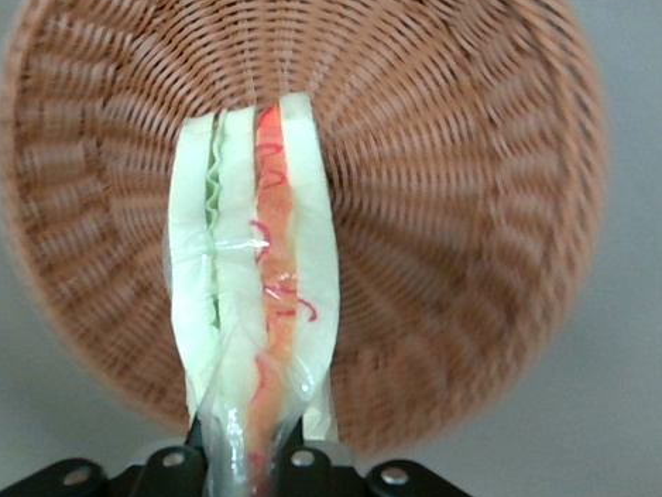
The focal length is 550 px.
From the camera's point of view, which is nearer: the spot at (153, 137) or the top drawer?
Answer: I'd need a view that shows the top drawer, and this one doesn't.
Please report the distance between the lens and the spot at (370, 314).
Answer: Close to 30.9cm.
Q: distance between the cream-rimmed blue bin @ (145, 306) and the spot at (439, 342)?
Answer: I don't see any cream-rimmed blue bin in this image.
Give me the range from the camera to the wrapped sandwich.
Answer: I'd say 15.6cm.
